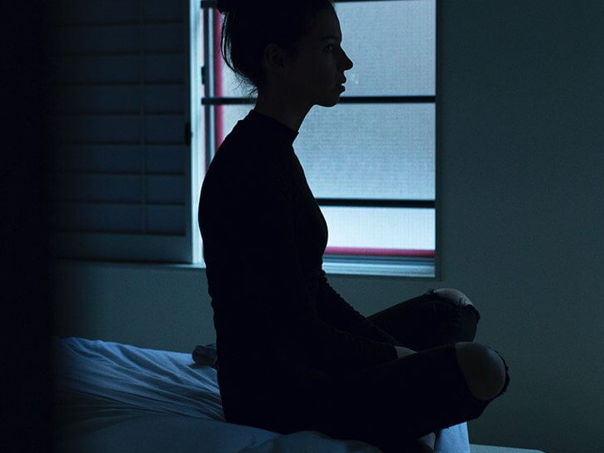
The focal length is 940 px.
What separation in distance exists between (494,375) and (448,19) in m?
1.66

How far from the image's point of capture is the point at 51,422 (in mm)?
387

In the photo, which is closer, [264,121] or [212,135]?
[264,121]

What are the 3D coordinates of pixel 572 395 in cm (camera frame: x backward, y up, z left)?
(-287, -52, -84)

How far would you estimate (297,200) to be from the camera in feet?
5.55

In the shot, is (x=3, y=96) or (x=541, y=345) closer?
(x=3, y=96)

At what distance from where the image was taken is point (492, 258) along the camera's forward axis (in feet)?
9.65

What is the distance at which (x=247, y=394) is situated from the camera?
173 centimetres

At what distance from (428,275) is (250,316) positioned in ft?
4.88

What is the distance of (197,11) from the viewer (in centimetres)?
335

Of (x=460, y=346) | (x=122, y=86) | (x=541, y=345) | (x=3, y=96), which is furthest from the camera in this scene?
(x=122, y=86)

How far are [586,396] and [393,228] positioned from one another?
2.75ft

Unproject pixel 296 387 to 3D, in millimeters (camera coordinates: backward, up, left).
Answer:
(-1667, -285, 10)

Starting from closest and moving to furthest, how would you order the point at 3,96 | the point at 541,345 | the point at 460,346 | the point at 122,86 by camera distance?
the point at 3,96
the point at 460,346
the point at 541,345
the point at 122,86

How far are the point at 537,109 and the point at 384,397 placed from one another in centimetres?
154

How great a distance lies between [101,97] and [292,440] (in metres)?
2.18

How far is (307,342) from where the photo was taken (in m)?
1.68

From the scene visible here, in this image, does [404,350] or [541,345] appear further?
[541,345]

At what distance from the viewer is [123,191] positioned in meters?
3.47

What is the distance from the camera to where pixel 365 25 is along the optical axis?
10.4ft

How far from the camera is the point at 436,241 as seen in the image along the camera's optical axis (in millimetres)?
3005

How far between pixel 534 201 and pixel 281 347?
58.1 inches

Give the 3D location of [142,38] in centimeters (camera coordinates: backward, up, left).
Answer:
(-339, 67, 57)
